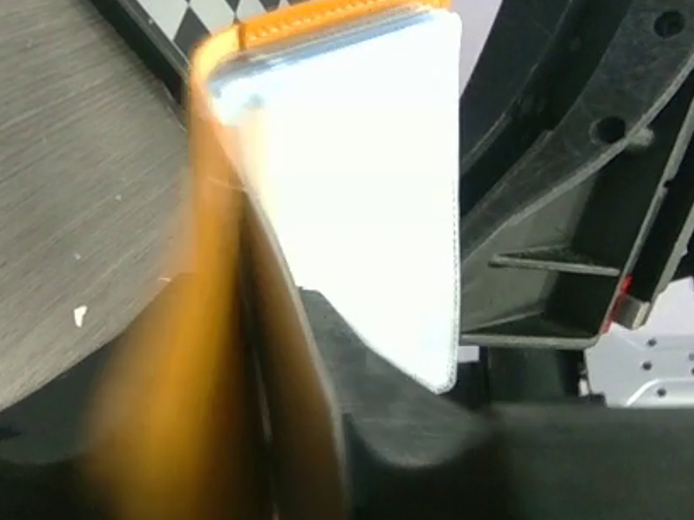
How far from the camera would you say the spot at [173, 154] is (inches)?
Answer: 16.2
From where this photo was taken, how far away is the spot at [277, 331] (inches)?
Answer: 4.0
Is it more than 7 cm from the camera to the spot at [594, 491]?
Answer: no
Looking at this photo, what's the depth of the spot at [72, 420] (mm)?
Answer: 77
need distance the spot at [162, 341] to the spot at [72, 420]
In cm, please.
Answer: 1.8
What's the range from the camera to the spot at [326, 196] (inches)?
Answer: 5.7
